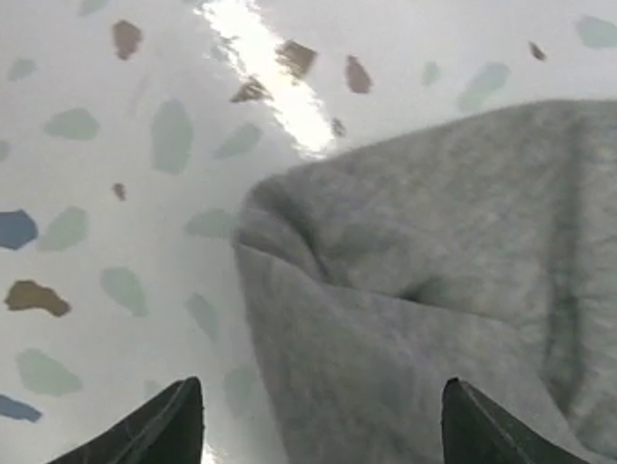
Q1. Is the spot at pixel [552, 265] less than 100 mm out from the lens? Yes or no?
A1. no

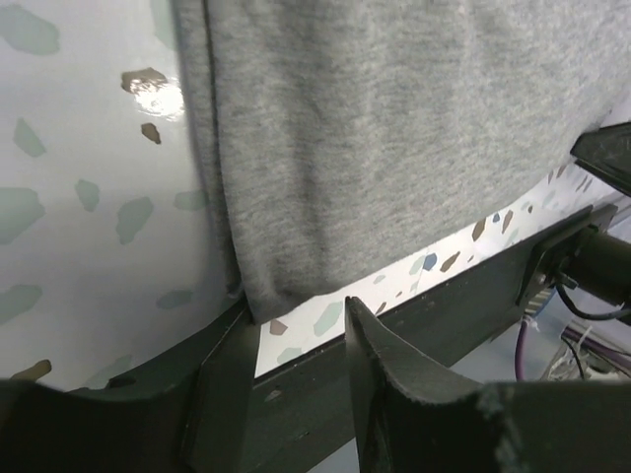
Q2. Is the spot at pixel [71, 425] less than 68 mm out from the lens? Yes or no?
A2. yes

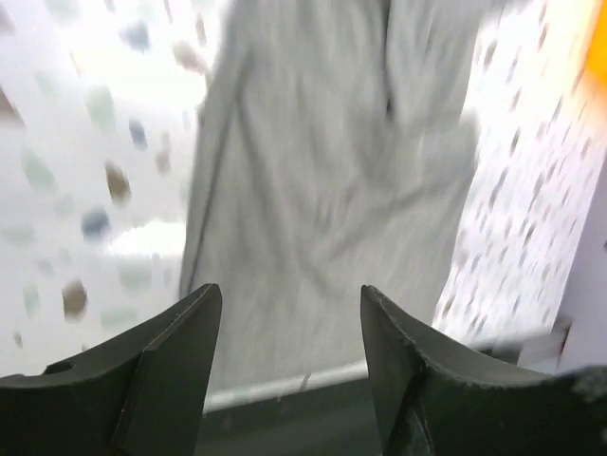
Q3. Is the spot at pixel [394, 184] less than 200 mm out from the lens? Yes or no?
A3. no

